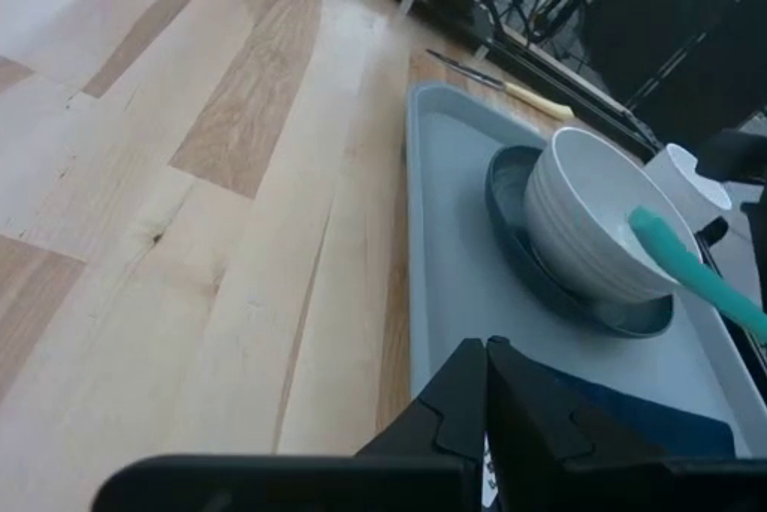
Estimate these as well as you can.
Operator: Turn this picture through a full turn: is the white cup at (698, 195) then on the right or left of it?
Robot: Right
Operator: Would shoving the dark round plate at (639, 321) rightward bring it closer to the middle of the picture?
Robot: No
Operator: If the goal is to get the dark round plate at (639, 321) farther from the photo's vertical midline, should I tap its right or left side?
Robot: Left
